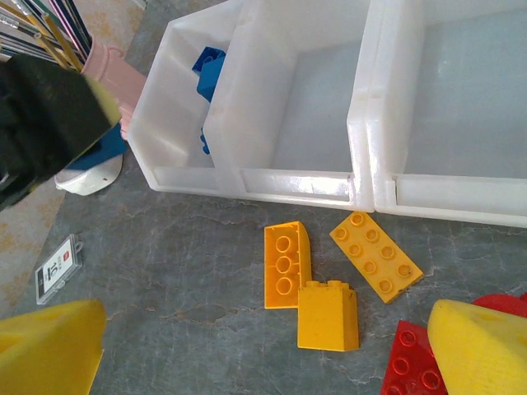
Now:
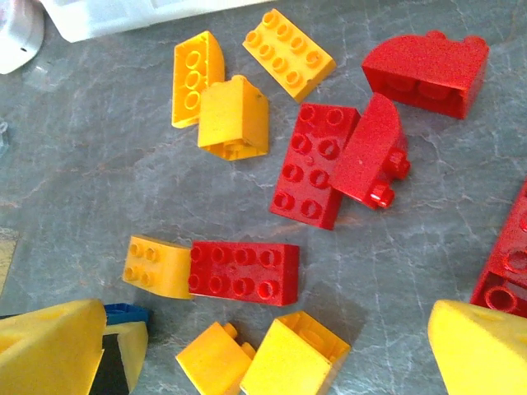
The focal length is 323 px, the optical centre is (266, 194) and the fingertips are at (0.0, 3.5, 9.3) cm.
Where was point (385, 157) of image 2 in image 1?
out of view
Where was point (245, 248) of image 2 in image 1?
out of view
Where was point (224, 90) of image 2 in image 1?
[323, 296]
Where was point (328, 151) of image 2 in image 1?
[434, 385]
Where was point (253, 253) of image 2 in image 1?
out of view
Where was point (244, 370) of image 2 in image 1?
out of view
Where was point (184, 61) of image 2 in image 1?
[274, 243]
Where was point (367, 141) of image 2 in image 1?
out of view
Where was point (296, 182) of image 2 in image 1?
out of view
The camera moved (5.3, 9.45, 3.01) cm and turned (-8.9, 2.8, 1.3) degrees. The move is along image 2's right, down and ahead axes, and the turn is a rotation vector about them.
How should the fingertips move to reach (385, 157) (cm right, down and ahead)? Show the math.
Match in image 1: out of view, so can't triangulate
Estimated depth ≈ 13.9 cm
Right of the camera = (x - centre x) × depth / focal length = (385 - 266) × 13.9 / 323 = 5.1 cm
Down from the camera = (y - centre y) × depth / focal length = (157 - 194) × 13.9 / 323 = -1.6 cm
From the fingertips = (right, down, depth) - fingertips = (5.1, -1.6, 13.9) - (0.0, 3.5, 9.3) = (5.1, -5.1, 4.6) cm
Would the fingertips close on that exact spot? no
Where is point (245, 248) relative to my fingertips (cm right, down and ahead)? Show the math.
Match in image 1: out of view, so can't triangulate
Estimated depth ≈ 17.7 cm
Right of the camera = (x - centre x) × depth / focal length = (245 - 266) × 17.7 / 323 = -1.2 cm
Down from the camera = (y - centre y) × depth / focal length = (248 - 194) × 17.7 / 323 = 3.0 cm
From the fingertips = (right, down, depth) - fingertips = (-1.2, 3.0, 17.7) - (0.0, 3.5, 9.3) = (-1.2, -0.5, 8.4) cm
Would the fingertips close on that exact spot? no
